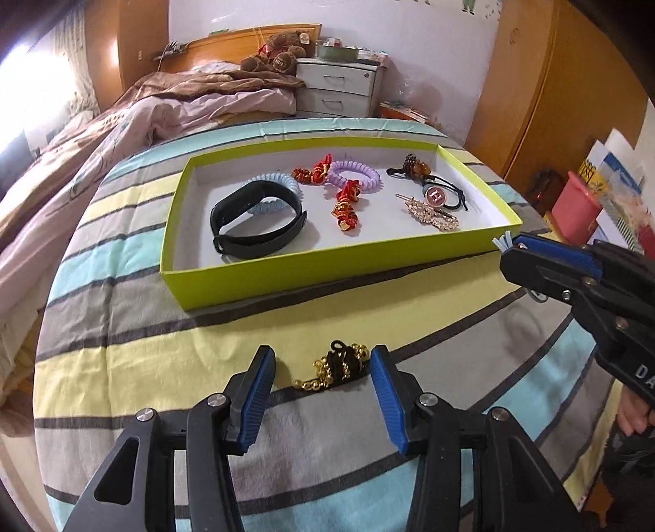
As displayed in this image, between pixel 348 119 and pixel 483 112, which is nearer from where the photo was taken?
pixel 348 119

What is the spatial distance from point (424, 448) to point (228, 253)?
0.150m

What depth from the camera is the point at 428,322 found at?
0.478 ft

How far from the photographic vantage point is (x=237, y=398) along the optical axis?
0.252ft

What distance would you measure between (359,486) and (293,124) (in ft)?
1.336

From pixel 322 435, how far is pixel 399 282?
10.6 centimetres

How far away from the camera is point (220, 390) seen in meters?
0.111

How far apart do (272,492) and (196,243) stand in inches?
6.47

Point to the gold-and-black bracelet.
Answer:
[336, 367]

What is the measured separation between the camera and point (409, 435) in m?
0.066

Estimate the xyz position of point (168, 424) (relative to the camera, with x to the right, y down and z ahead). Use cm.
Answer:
(-5.3, 4.7, 6.4)

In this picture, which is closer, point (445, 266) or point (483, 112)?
point (445, 266)

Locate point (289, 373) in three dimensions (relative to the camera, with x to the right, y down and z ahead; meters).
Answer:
(-0.018, 0.044, 0.121)

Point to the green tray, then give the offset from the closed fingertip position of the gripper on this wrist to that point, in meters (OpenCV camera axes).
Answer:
[339,265], offset (0.008, -0.046, 0.011)

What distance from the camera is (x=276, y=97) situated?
2.823ft

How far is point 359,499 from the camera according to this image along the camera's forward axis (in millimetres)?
85

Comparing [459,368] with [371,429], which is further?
[459,368]

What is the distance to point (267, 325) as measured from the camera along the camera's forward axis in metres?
0.135

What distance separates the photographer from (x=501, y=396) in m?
0.116
